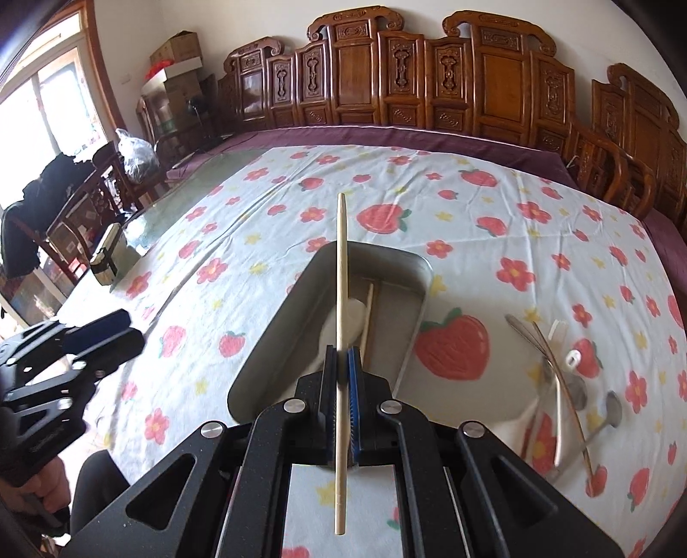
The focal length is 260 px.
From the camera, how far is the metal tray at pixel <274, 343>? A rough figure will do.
235 millimeters.

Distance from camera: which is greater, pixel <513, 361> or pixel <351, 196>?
Pixel <351, 196>.

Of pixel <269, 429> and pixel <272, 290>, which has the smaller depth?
Pixel <269, 429>.

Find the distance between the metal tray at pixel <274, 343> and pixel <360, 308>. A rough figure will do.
88 millimeters.

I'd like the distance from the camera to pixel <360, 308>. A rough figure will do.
256 millimeters.

